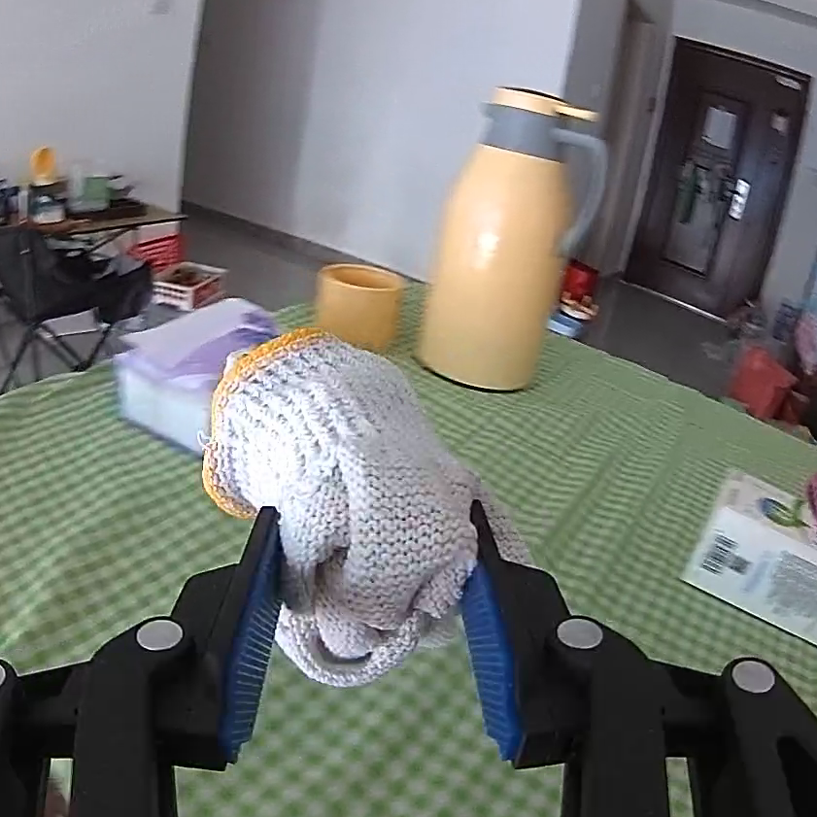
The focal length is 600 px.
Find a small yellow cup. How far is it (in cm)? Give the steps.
Location: (359, 304)
Edges: (316, 297), (399, 314)
Size in the image = √((399 - 316)² + (314 - 297)²) = 85 px
True size ≈ 9.2 cm
Distance from the camera = focal length × true size / size in the image = 600 × 9.2 / 85 = 64.9 cm
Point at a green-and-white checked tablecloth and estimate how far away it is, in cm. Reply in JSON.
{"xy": [102, 498], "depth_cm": 36.9}
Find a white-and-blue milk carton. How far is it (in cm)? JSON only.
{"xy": [801, 586], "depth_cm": 31.9}
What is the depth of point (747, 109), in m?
3.61
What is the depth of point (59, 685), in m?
0.07
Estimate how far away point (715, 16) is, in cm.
349.0
